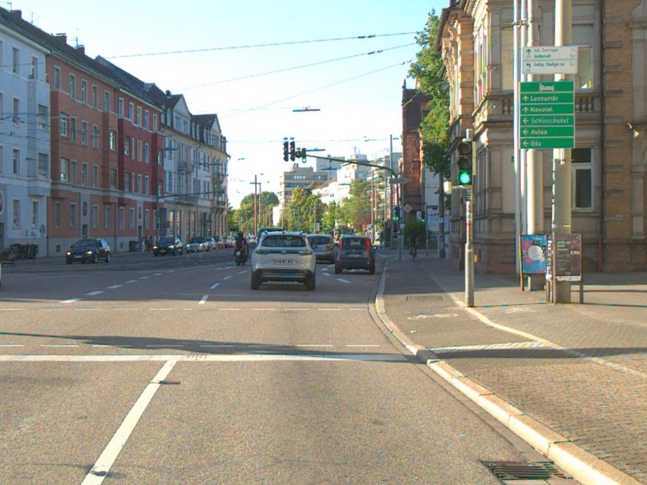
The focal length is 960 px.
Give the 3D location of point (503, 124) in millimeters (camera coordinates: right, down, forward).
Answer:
(6205, -3909, 33701)

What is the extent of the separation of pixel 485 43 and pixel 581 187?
6.94 m

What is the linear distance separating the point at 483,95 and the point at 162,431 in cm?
2968

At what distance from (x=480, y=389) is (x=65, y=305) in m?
11.6

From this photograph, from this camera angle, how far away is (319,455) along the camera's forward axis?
6740 mm

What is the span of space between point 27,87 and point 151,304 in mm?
52996

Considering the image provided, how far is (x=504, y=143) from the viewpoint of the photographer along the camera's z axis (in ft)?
111

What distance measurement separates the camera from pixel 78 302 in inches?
774

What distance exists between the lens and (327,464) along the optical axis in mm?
6503

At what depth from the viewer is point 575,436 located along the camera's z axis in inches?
284

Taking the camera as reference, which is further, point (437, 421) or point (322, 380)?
point (322, 380)

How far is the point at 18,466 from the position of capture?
618 cm

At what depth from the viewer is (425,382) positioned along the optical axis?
33.7 ft

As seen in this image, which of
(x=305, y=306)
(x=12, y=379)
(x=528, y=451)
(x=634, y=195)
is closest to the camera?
(x=528, y=451)

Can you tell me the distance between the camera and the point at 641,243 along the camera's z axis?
32831 mm

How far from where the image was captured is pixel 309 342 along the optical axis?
44.8 feet

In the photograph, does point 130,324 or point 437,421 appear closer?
point 437,421

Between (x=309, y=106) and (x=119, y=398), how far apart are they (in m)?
48.1

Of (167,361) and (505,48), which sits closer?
(167,361)

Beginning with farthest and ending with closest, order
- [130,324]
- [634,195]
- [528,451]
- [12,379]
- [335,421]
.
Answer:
1. [634,195]
2. [130,324]
3. [12,379]
4. [335,421]
5. [528,451]

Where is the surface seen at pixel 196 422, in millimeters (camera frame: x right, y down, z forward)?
(-1043, 1411, 7844)

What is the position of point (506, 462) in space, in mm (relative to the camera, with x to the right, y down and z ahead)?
(1280, 1470, 6859)

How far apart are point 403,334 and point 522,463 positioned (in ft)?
27.3
